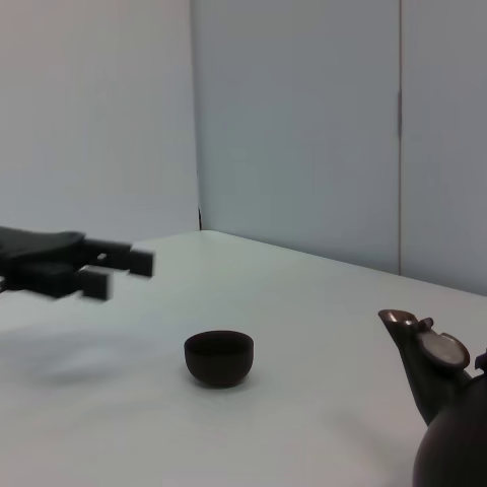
Measured side to side, is the teacup larger than 3 inches? no
